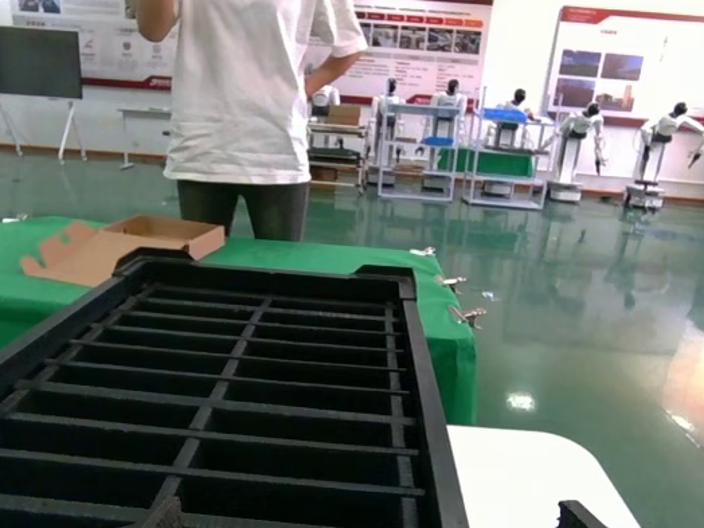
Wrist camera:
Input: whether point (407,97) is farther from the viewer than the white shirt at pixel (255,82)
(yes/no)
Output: Yes.
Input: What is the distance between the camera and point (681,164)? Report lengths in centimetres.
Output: Approximately 673.7 centimetres.
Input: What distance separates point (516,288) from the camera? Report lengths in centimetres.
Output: Approximately 347.8 centimetres.
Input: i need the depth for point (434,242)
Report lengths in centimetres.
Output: Approximately 446.8 centimetres.
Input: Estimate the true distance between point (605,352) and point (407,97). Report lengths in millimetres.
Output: Approximately 4796 millimetres.
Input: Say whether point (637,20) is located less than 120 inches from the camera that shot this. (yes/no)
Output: No.
